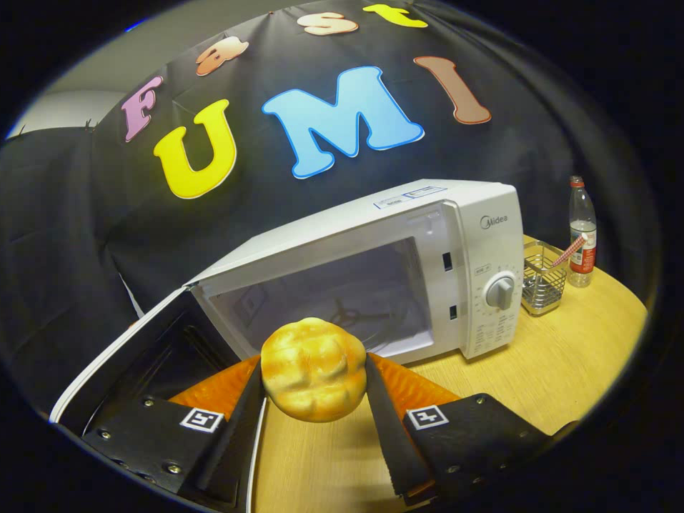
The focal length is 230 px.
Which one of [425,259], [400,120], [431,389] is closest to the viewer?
[431,389]

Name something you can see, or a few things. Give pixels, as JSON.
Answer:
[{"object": "white microwave", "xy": [416, 271]}, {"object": "wooden table", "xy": [538, 371]}]

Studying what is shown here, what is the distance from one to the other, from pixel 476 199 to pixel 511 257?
0.080 m

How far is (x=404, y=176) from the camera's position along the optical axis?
1.757 feet

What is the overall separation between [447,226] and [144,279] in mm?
955

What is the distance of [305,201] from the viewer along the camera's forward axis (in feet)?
1.938

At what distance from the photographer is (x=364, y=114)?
47.9cm

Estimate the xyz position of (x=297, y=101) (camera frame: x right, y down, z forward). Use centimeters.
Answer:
(-10.0, -47.1, 47.6)

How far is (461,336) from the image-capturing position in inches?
9.74

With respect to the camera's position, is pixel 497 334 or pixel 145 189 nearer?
pixel 497 334

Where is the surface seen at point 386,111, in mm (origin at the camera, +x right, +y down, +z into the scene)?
(122, -412, 470)

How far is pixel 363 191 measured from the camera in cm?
56.3

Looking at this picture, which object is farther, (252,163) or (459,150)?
(252,163)

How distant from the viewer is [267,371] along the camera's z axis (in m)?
0.111

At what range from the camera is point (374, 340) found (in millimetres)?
314

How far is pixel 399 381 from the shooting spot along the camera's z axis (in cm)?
10.1

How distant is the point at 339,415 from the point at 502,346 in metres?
0.273

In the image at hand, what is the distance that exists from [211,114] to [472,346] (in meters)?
0.860
